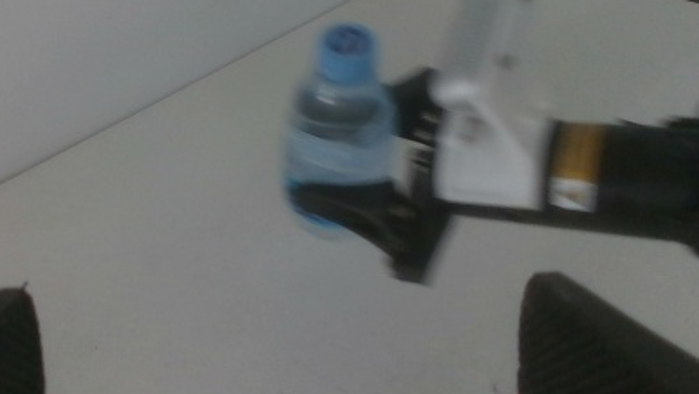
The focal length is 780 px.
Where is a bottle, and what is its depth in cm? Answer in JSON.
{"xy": [340, 136], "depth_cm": 41.4}
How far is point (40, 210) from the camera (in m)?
0.639
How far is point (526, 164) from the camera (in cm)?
37.3
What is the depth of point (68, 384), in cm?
54.2
